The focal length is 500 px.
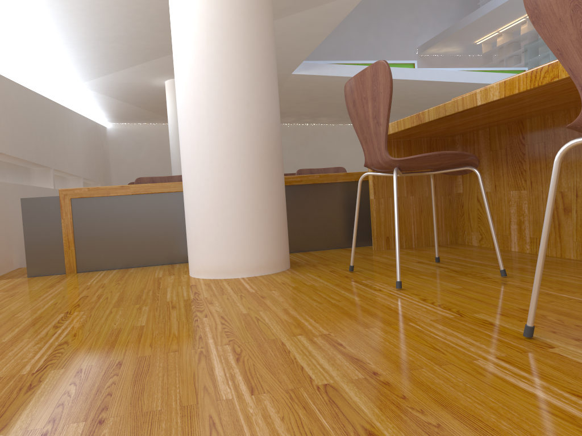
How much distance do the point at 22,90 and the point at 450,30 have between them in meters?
10.8

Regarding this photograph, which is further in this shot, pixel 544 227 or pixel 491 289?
pixel 491 289

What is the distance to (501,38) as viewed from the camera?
12.9 m

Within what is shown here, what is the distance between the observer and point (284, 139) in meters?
13.8

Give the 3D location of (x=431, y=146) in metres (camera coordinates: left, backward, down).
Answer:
(-0.72, -2.58, -0.37)

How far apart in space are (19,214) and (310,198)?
11.3ft

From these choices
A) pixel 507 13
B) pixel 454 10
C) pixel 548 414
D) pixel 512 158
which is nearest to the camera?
pixel 548 414

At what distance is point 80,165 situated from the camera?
27.7ft

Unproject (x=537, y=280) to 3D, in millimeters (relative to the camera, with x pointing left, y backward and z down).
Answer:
(-459, -936, 116)

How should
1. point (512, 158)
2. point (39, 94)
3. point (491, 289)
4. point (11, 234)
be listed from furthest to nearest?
point (39, 94)
point (11, 234)
point (512, 158)
point (491, 289)

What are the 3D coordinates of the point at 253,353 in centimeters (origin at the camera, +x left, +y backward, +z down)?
(7, -98, 26)

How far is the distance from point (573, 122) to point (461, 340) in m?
0.45

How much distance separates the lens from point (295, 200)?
2.68 m

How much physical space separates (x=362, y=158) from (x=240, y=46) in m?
12.6

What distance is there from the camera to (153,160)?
42.6ft

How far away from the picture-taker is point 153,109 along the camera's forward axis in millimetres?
11143

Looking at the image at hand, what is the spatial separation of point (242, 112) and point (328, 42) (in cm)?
1294

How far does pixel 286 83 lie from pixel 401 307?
353 inches

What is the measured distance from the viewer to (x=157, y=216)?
8.27 feet

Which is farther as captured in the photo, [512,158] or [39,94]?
[39,94]

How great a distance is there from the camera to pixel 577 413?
25.4 inches

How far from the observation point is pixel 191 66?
76.4 inches

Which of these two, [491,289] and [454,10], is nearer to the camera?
[491,289]
